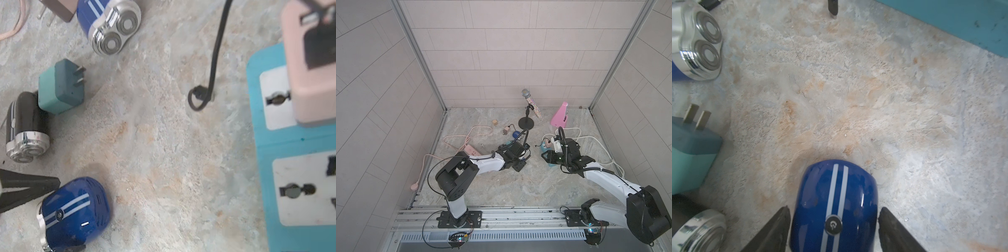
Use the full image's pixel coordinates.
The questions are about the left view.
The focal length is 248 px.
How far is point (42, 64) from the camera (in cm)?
32.6
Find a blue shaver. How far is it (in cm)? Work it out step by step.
Location: (75, 214)
Edges: (40, 224), (108, 202)
Size in pixels = √((108 - 40)² + (224 - 202)²) = 71 px
Real size ≈ 6.6 cm
Distance = focal length · real size / size in pixels = 248 · 6.6 / 71 = 23.1 cm
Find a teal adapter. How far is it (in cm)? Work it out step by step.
Location: (57, 90)
Edges: (38, 86), (84, 87)
Size in pixels = √((84 - 38)² + (87 - 86)²) = 46 px
Real size ≈ 5.1 cm
Distance = focal length · real size / size in pixels = 248 · 5.1 / 46 = 27.5 cm
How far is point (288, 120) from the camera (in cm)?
13.9
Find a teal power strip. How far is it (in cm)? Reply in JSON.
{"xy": [324, 230], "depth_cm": 12.5}
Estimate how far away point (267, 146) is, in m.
0.14
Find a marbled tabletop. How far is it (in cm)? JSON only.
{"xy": [179, 160], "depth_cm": 20.4}
